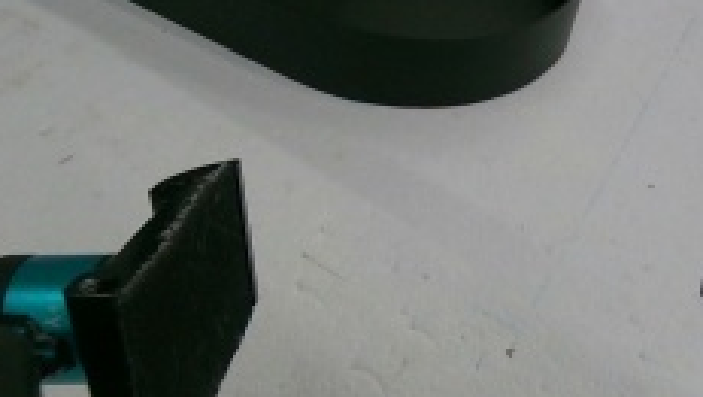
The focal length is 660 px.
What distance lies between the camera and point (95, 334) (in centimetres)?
7.3

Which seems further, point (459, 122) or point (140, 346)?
point (459, 122)

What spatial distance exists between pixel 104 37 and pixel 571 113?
17.8cm

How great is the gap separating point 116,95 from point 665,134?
0.651ft

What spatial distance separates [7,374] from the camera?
0.065 meters

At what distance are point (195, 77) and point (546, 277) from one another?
0.144 m

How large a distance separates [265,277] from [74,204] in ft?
0.208

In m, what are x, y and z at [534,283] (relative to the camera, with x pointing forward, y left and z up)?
(0.190, -0.055, -0.025)

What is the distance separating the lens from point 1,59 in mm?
252

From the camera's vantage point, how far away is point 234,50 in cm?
25.9

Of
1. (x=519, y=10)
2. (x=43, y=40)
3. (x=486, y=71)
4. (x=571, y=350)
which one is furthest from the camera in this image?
(x=519, y=10)

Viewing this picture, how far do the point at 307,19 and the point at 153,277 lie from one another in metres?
0.166

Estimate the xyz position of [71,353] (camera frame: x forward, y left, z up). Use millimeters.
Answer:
(78, 32, -18)

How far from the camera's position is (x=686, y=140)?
0.236 metres

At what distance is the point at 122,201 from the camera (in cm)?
20.7

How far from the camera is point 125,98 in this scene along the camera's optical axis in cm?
24.0

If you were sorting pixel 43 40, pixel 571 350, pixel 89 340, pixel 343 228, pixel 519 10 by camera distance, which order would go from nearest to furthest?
pixel 89 340
pixel 571 350
pixel 343 228
pixel 43 40
pixel 519 10

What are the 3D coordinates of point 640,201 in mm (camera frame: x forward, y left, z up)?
(214, -98, -1)

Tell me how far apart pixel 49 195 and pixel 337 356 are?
102 millimetres

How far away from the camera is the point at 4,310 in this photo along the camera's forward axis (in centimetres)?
8.2

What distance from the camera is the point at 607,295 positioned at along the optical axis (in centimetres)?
18.7

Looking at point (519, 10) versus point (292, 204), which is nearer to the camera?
point (292, 204)

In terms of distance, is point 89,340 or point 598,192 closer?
point 89,340
